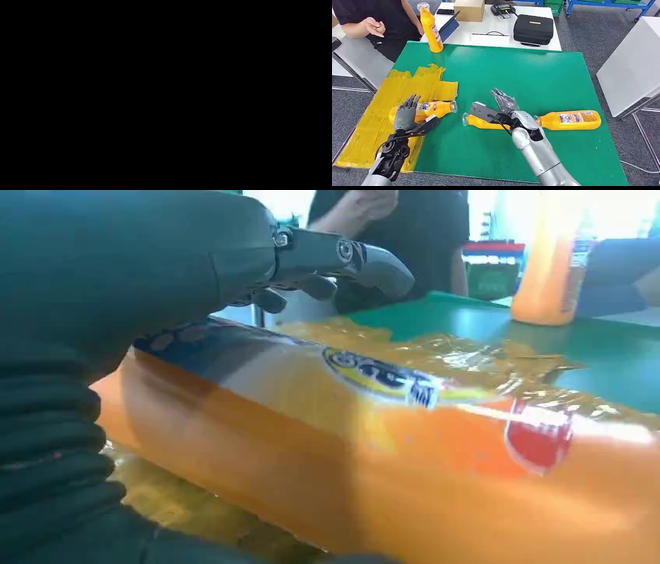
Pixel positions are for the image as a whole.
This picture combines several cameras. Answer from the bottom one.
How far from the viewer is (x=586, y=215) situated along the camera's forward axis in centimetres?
37.8

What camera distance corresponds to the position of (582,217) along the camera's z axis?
0.378 m

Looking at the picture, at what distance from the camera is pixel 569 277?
40.6 centimetres

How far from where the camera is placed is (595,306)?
51.3cm

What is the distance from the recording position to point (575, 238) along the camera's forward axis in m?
0.388
